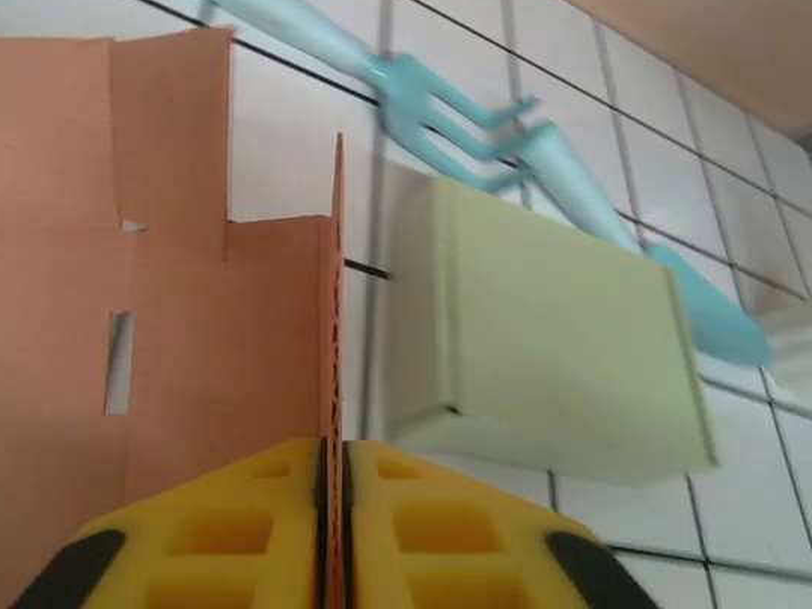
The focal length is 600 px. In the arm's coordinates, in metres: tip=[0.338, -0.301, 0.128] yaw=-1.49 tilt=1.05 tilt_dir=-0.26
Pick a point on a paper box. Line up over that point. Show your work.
Paper box: at (29, 263)
Where the gripper would land: (143, 517)
Error right in the image ≈ -0.050 m
Error up in the image ≈ 0.077 m
Image right, in the arm's axes = (cos(yaw), sin(yaw)) = (cos(-1.49), sin(-1.49)) = (0.081, -0.997)
Image up, in the arm's axes = (-sin(yaw), cos(yaw)) = (0.997, 0.081)
Move = error right × image right + error up × image up = -0.050 × (0.081, -0.997) + 0.077 × (0.997, 0.081) = (0.073, 0.056) m
Goal = tip + move = (0.338, -0.301) + (0.073, 0.056) = (0.411, -0.245) m
Distance to move = √(0.073² + 0.056²) = 0.092 m
Lined up before the move (within 0.02 m)? 0.092 ≥ 0.02, so no
